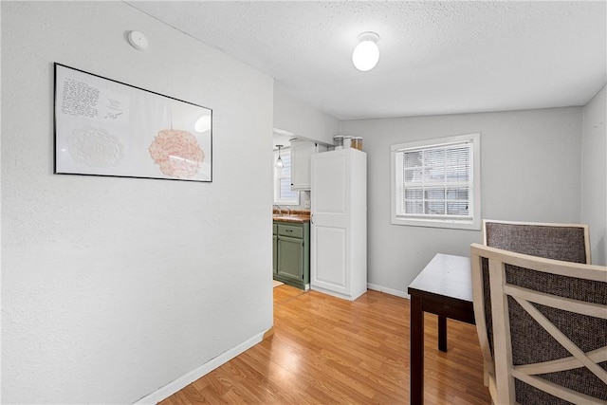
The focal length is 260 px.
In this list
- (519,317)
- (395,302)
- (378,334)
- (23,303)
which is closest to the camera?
(519,317)

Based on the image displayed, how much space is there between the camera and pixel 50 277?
3.95 ft

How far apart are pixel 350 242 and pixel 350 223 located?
224 mm

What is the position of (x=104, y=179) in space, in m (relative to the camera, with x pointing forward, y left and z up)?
(1.35, 1.04, 0.12)

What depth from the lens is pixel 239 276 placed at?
2.07m

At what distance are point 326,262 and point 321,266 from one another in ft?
0.34

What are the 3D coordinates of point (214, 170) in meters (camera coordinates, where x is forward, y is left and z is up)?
(1.88, 0.65, 0.23)

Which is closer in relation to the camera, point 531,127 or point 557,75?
point 557,75

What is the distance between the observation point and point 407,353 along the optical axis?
2025 millimetres

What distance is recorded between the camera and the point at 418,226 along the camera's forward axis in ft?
10.1

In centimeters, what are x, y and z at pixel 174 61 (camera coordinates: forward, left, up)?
(164, 81, 89)

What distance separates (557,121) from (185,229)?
342 centimetres

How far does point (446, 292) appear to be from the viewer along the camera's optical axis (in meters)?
1.24

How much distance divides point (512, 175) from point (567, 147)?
0.48 metres

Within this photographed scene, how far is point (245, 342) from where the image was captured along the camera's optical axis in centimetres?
210

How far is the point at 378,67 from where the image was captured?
1957 millimetres

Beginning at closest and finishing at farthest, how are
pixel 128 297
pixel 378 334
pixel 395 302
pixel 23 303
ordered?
pixel 23 303 < pixel 128 297 < pixel 378 334 < pixel 395 302

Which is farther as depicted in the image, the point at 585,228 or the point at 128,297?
the point at 585,228

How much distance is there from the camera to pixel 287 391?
64.9 inches

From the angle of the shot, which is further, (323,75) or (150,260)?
(323,75)

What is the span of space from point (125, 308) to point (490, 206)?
326 centimetres

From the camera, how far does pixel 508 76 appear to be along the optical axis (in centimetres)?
195

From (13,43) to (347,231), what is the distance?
2.82 m
